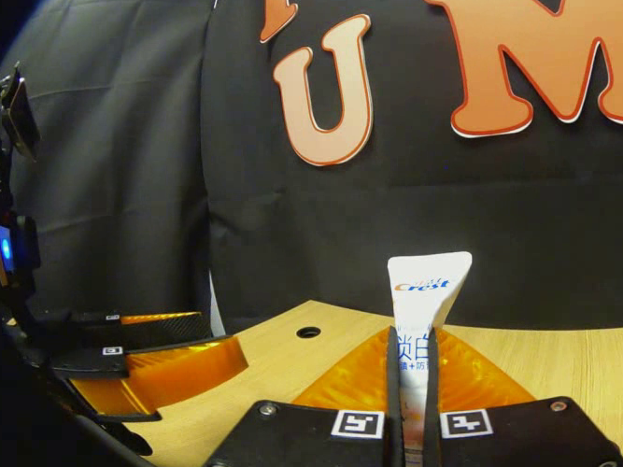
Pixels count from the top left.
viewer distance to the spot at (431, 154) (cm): 43.2
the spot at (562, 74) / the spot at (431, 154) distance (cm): 25.4
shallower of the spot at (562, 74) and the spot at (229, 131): spot at (562, 74)
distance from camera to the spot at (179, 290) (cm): 88.2
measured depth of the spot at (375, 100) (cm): 47.6
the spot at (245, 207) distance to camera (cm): 84.4
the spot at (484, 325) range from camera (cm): 46.5
